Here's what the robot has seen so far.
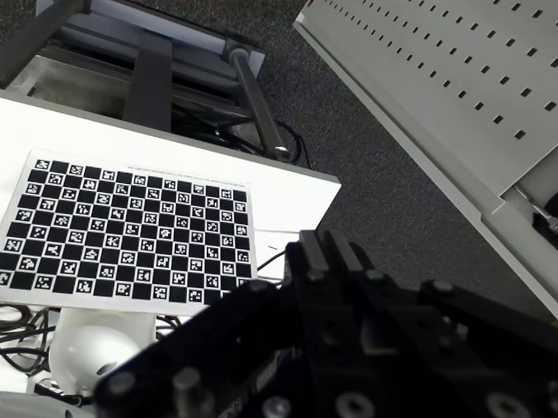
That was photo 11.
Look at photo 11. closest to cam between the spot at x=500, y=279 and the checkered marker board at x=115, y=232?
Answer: the checkered marker board at x=115, y=232
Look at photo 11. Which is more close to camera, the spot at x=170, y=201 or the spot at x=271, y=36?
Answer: the spot at x=170, y=201
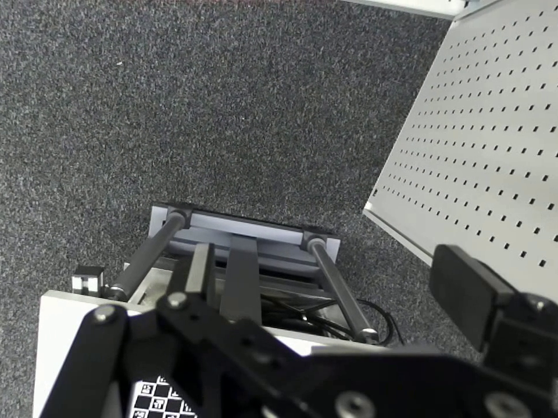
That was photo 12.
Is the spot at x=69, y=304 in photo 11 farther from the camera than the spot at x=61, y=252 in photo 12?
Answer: nope
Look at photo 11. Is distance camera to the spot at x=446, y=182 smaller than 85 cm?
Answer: yep
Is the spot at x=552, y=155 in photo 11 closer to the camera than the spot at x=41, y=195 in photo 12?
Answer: yep
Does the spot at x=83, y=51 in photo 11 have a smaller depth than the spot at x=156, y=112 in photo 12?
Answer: yep
